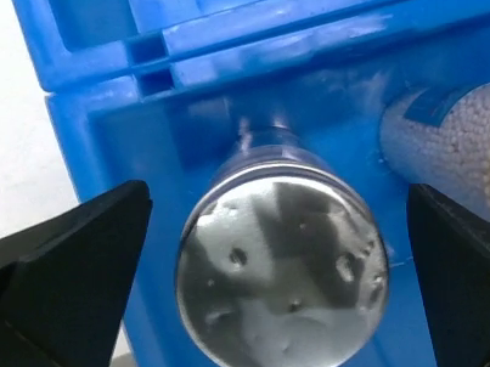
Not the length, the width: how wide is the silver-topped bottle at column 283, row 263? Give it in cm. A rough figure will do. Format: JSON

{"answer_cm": 5}

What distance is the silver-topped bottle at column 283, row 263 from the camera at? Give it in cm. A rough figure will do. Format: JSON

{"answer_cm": 11}

